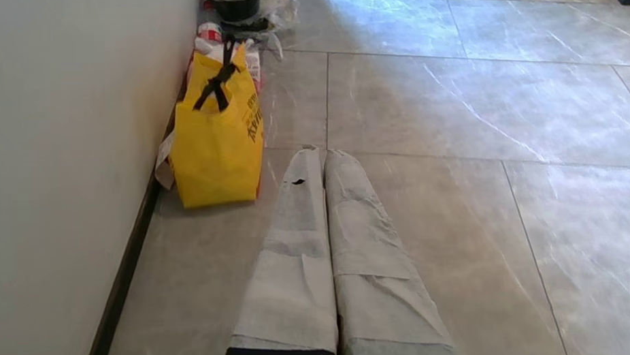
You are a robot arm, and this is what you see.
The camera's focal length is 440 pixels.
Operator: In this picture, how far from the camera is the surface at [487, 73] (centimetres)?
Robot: 134.2 centimetres
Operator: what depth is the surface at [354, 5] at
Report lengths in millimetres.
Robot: 1591 millimetres
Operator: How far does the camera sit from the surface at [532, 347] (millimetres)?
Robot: 796 millimetres
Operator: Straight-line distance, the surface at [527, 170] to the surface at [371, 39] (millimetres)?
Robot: 644 millimetres
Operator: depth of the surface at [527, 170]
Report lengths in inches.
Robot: 42.7 inches
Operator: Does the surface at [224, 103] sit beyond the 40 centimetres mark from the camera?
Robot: Yes
